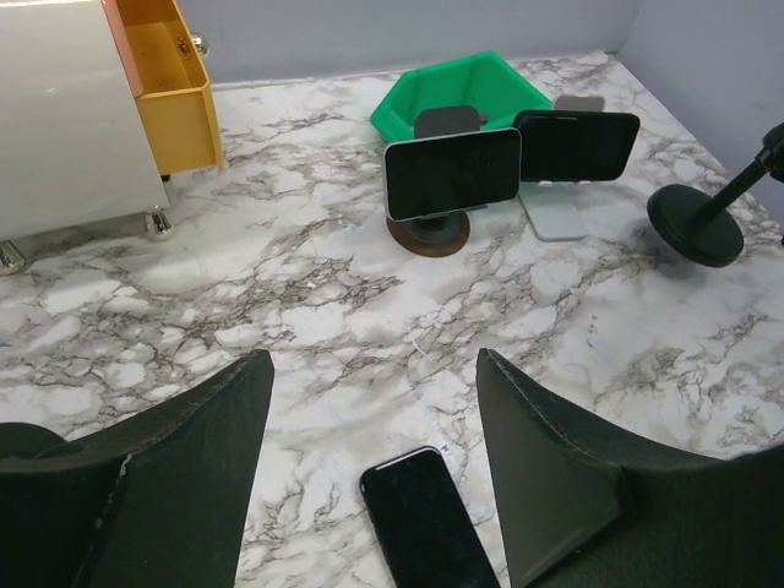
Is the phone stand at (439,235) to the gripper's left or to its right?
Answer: Right.
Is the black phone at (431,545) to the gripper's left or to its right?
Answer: Right.
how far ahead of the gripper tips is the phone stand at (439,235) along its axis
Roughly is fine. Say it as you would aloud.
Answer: Thirty centimetres.
